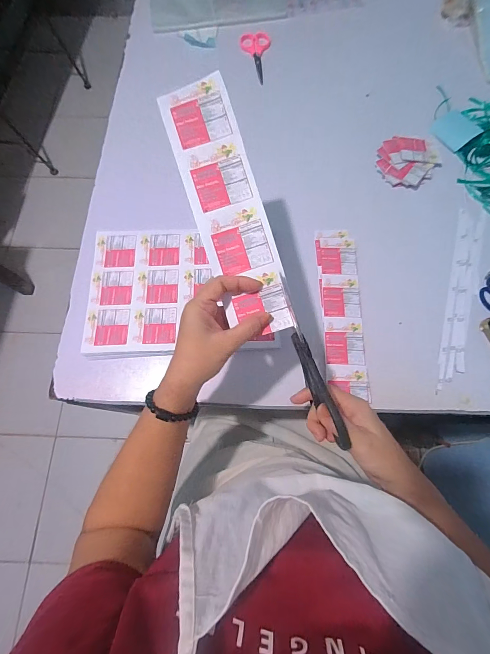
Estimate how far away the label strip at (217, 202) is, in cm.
33.5
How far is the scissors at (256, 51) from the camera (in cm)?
64.3
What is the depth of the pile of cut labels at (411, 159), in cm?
54.9
